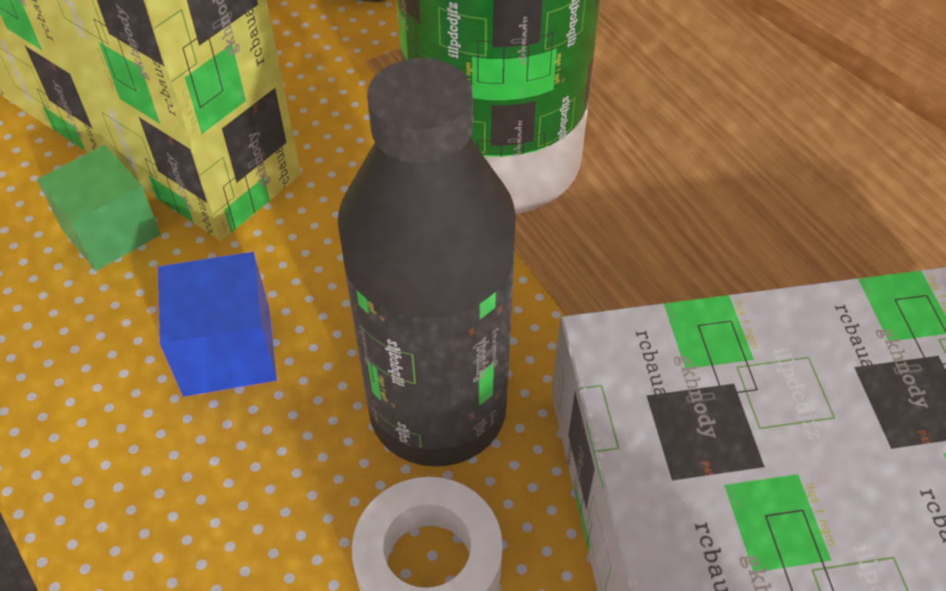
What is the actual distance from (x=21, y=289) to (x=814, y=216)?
1.224 feet

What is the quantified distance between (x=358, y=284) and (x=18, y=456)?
18.3cm

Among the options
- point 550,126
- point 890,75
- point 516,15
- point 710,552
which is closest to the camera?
point 710,552

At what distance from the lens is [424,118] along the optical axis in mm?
281

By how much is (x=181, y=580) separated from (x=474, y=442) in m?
0.122

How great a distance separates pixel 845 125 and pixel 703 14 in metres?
0.110

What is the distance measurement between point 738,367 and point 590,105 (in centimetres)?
21.3

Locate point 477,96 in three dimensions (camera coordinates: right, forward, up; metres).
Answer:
(0.002, 0.428, 0.084)

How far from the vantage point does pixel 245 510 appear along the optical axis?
0.397 metres

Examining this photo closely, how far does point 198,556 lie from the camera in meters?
0.385

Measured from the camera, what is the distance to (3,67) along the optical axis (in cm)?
50.9

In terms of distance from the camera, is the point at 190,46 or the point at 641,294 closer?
the point at 190,46

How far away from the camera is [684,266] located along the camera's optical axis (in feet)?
1.537

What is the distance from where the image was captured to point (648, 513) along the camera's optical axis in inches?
13.08

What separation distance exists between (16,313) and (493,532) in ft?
0.792

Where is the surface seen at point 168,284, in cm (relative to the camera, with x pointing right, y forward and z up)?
(-12.4, 41.4, 0.4)

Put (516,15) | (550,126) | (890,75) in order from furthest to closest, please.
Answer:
(890,75) → (550,126) → (516,15)

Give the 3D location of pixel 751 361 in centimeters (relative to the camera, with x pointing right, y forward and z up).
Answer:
(10.1, 36.8, -2.4)

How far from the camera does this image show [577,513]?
1.298ft

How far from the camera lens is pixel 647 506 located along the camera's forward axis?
33.4 cm

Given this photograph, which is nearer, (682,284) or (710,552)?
(710,552)

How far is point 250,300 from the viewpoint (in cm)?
40.9
